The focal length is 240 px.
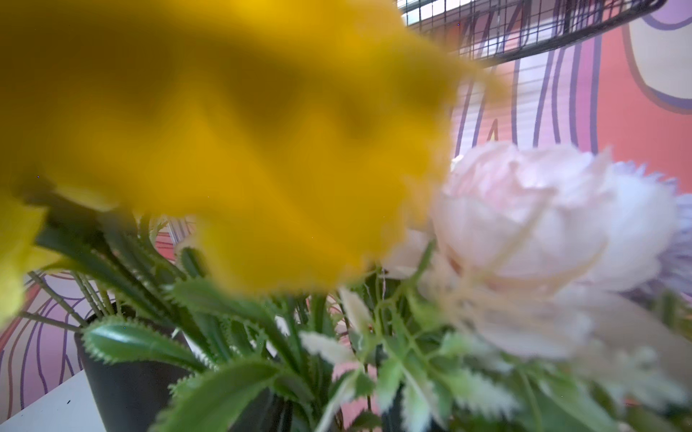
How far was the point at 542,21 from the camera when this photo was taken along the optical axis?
0.247m

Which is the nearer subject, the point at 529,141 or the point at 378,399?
the point at 378,399

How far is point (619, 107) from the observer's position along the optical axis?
0.242 m

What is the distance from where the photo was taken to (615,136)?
0.249 meters

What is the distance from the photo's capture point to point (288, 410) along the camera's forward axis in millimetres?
71

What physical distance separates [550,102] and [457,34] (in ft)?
0.413

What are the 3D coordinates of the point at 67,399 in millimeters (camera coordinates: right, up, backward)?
(-472, -304, -427)

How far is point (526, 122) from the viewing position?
0.281 metres

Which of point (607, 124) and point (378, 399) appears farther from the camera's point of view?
point (607, 124)

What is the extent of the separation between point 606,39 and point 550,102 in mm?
59

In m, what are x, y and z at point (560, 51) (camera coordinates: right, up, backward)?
(0.236, 0.159, -0.252)

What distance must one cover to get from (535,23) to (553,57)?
3.9cm

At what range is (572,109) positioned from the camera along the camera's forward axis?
0.851ft

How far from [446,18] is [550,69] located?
0.123 meters

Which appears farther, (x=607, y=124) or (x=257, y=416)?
(x=607, y=124)

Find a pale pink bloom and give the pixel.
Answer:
(542, 243)

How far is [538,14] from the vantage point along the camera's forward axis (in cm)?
24.6

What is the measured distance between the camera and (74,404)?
41.4cm
